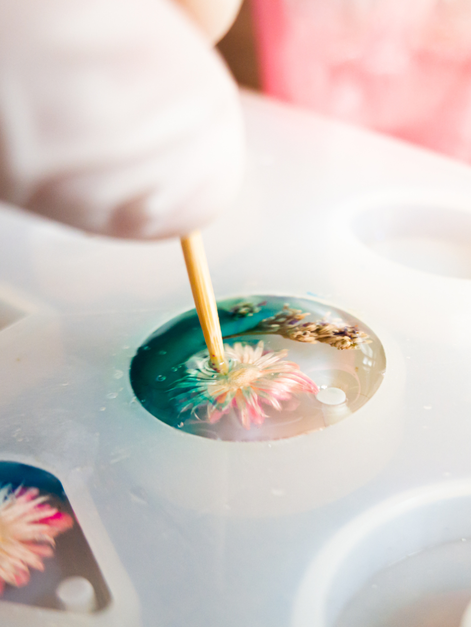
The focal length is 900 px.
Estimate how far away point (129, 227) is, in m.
0.079
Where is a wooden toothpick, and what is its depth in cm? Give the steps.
Location: (204, 298)
Opposite edges: (190, 233), (224, 374)
Size in the image = sqrt((224 - 190)**2 + (374 - 233)**2) = 145 px
Actual size ~ 1.6 cm
Depth = focal length * actual size / size in the image = 900 * 1.6 / 145 = 9.9 cm
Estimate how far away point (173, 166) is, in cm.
7.7
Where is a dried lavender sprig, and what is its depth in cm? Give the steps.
Location: (308, 330)
Opposite edges: (227, 337), (371, 340)
Size in the image = sqrt((371 - 227)**2 + (340 - 337)**2) = 144 px
Actual size ~ 1.8 cm
Depth = focal length * actual size / size in the image = 900 * 1.8 / 144 = 11.2 cm
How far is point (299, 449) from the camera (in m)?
0.096
